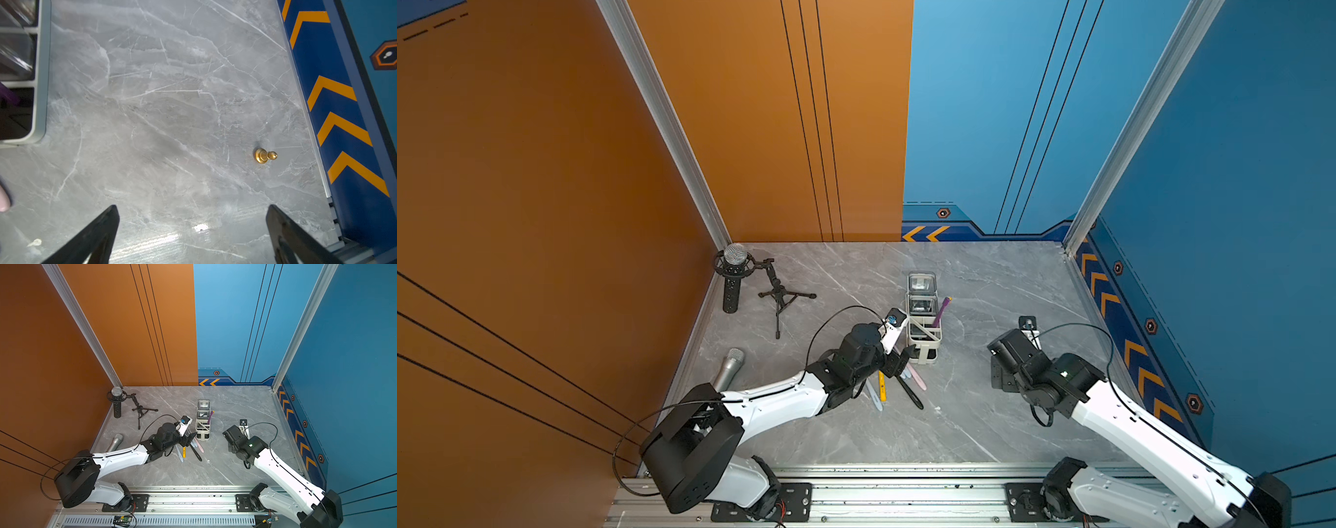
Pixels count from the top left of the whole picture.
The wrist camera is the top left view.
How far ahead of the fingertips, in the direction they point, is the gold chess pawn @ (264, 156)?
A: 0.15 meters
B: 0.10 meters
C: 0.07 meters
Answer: A: 0.15 meters
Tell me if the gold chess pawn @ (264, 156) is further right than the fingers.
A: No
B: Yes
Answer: B: Yes
